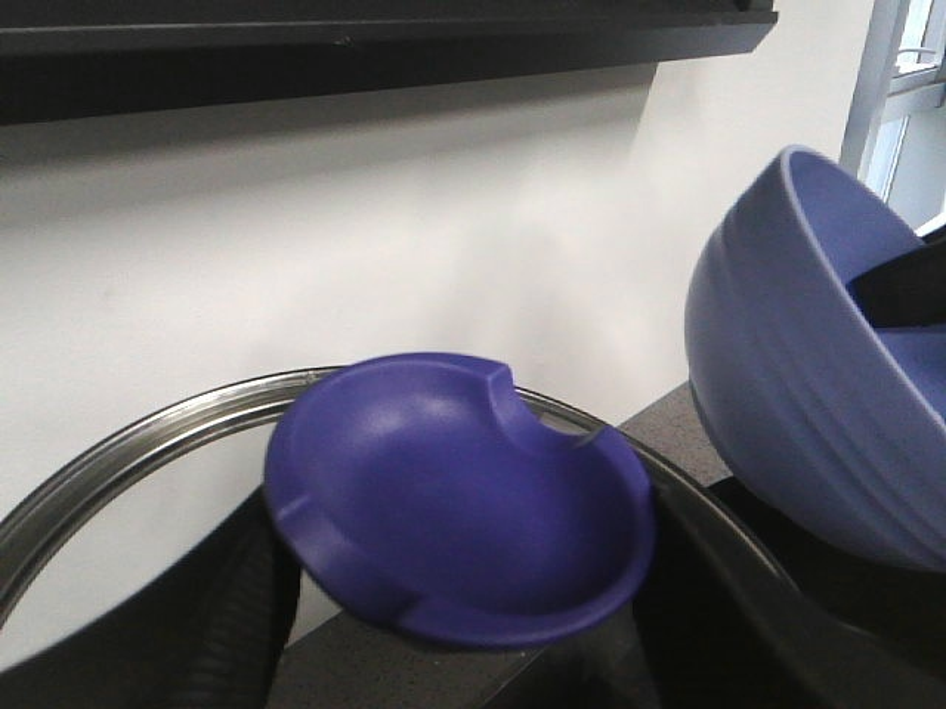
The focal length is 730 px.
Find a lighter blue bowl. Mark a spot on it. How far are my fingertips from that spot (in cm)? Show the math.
Where the fingertips would meet: pixel (471, 532), depth ≈ 11.6 cm
Lighter blue bowl: pixel (798, 384), depth ≈ 18.4 cm
Ahead = object depth - fingertip depth = 18.4 - 11.6 = 6.8 cm
Right of the fingertips ≈ 8.2 cm
Down from the fingertips ≈ -1.8 cm
Straight-line distance = sqrt(ahead^2 + right^2 + down^2) = sqrt(6.8^2 + 8.2^2 + (-1.8)^2) = 10.8 cm
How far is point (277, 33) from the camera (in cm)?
21.7
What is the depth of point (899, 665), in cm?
7.1
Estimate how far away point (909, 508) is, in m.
0.172
